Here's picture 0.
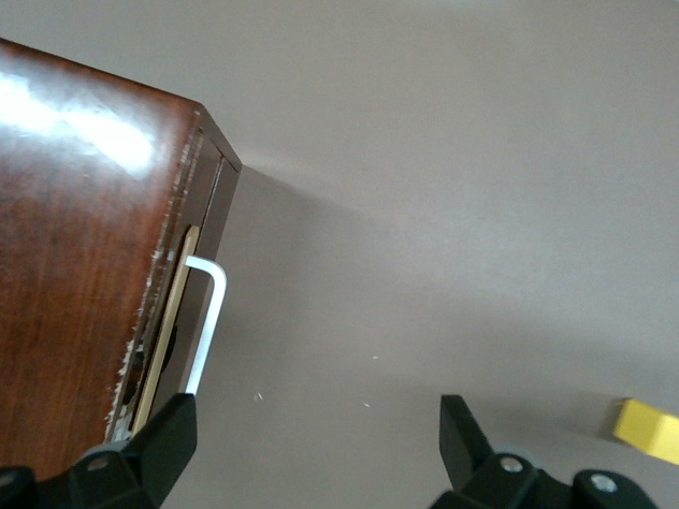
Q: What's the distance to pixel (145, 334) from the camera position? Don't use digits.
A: ten inches
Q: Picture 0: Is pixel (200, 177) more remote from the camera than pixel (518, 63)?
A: no
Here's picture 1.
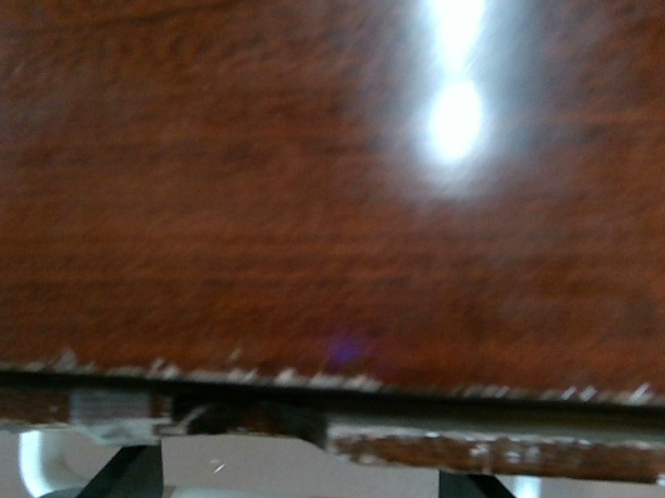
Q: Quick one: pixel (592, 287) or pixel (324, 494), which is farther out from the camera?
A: pixel (324, 494)
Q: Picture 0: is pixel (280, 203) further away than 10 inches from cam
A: yes
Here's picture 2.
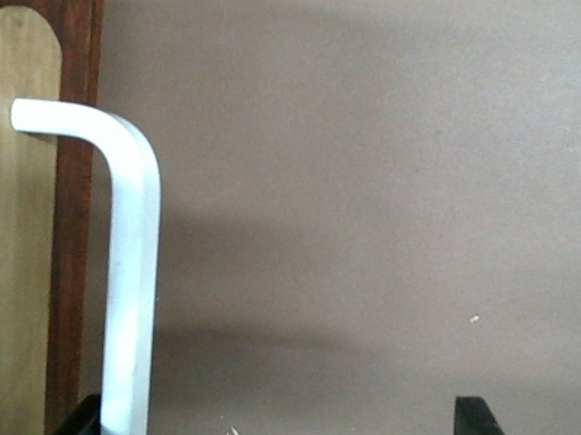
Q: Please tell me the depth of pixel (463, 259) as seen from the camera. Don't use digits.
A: eleven inches
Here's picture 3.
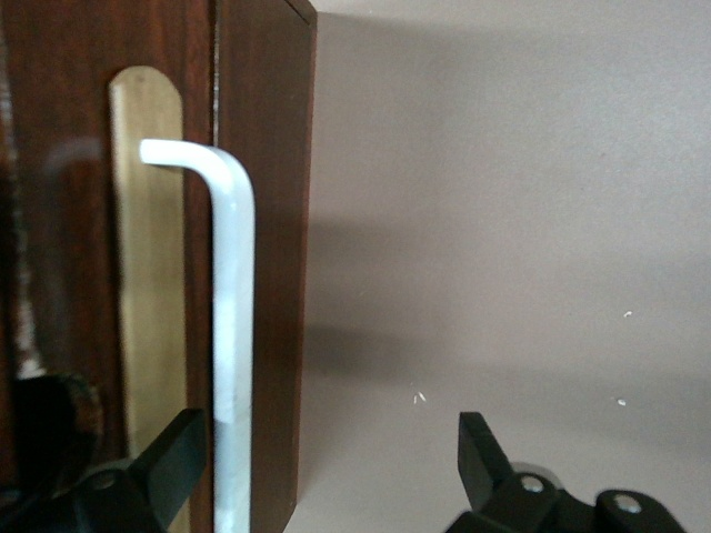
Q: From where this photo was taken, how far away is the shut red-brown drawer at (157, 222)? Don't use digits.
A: six inches
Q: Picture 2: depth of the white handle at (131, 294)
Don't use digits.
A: five inches
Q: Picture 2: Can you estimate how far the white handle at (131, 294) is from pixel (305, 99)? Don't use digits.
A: seven inches
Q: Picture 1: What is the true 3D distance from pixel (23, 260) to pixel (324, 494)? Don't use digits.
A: ten inches
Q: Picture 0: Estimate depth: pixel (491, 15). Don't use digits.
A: eighteen inches
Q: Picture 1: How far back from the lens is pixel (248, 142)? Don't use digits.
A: four inches
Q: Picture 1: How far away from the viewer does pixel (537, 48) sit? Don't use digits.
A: four inches
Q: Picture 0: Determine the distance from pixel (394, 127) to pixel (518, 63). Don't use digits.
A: six inches
